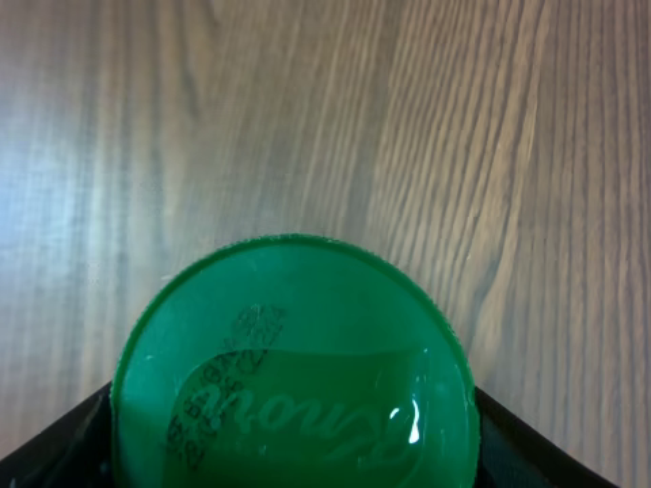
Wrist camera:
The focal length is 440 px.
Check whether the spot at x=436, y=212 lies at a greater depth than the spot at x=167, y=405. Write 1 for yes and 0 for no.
1

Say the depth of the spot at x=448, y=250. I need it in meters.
I'd estimate 0.216 metres.

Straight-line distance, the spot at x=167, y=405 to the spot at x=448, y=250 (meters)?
0.168 metres or so.

